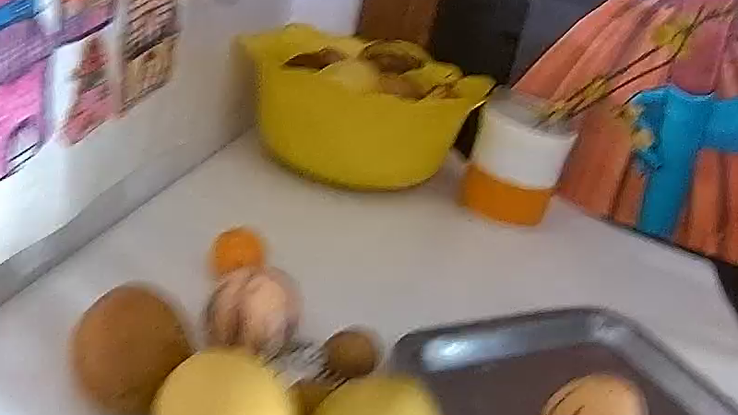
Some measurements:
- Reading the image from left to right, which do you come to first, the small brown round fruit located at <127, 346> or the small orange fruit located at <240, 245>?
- the small brown round fruit
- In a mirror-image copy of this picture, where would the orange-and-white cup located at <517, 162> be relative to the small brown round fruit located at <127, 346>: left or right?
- left
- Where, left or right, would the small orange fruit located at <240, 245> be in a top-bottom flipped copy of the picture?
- left
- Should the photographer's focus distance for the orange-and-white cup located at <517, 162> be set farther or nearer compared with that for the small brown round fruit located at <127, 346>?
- farther
